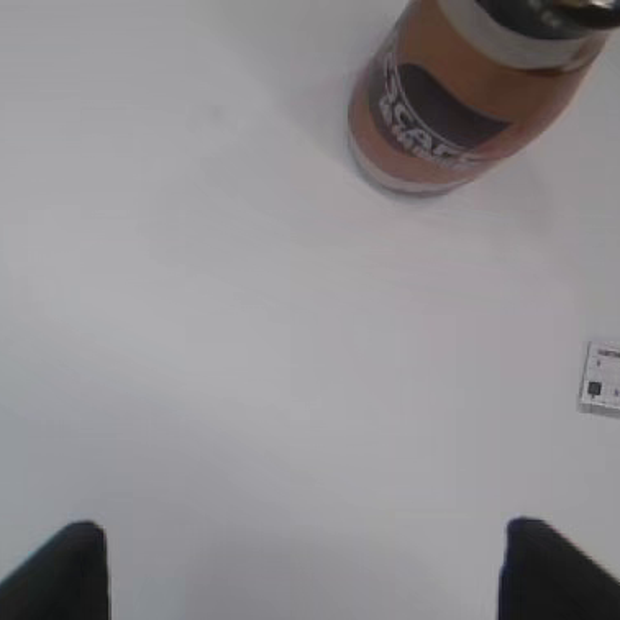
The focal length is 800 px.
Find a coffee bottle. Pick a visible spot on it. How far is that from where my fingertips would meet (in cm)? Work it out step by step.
Where the fingertips would meet: pixel (306, 579), depth ≈ 12.0 cm
Coffee bottle: pixel (461, 86), depth ≈ 22.2 cm
Forward = object depth - fingertip depth = 22.2 - 12.0 = 10.2 cm
Right of the fingertips ≈ 4.4 cm
Down from the fingertips ≈ -10.8 cm
Total distance = √(forward² + right² + down²) = √(10.2² + 4.4² + (-10.8)²) = 15.5 cm
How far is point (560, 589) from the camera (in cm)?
9.7
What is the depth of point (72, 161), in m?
0.295
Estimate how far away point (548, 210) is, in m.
0.326
